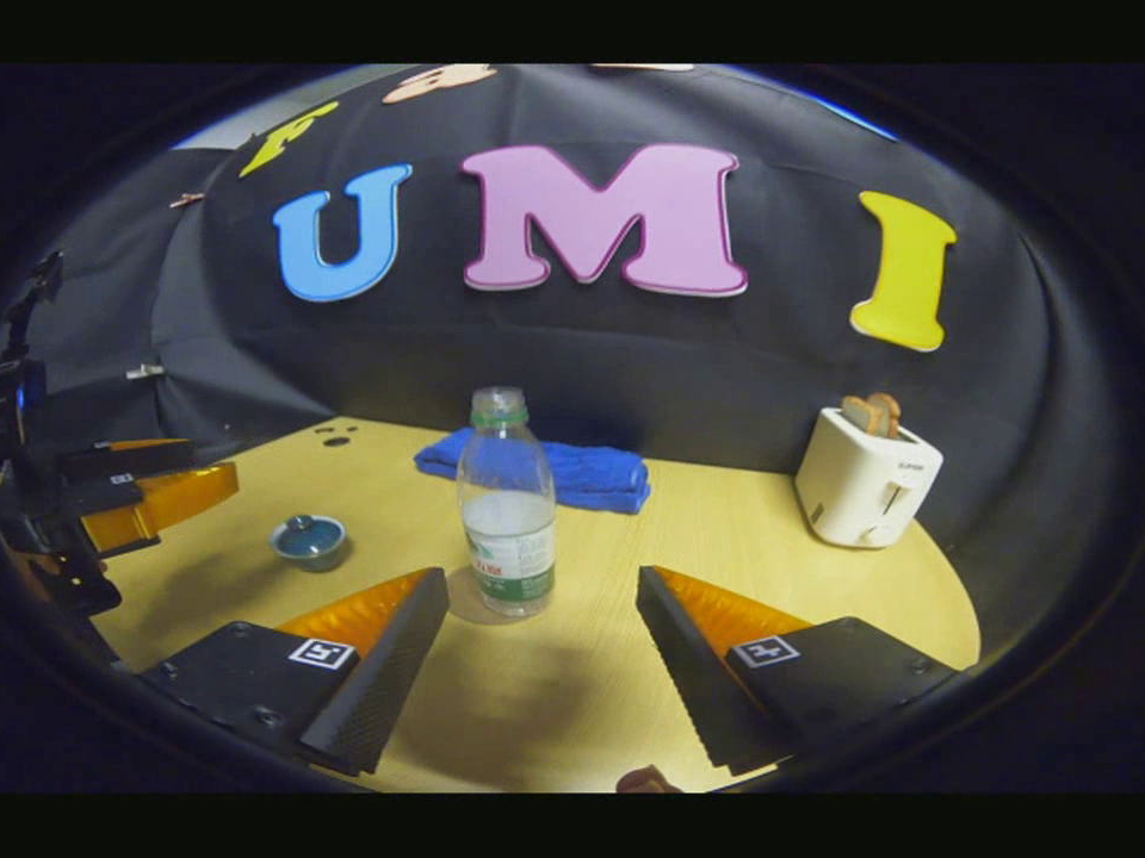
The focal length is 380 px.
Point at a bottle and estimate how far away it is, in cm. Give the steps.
Location: (506, 490)
Edges: (458, 501), (554, 501)
Size in the image = 554 - 458 = 96 px
True size ≈ 6.1 cm
Distance = focal length * true size / size in the image = 380 * 6.1 / 96 = 24.1 cm
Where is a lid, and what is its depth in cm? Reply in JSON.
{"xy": [309, 534], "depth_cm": 31.1}
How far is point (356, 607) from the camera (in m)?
0.106
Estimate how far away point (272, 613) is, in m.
0.248
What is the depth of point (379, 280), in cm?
51.4
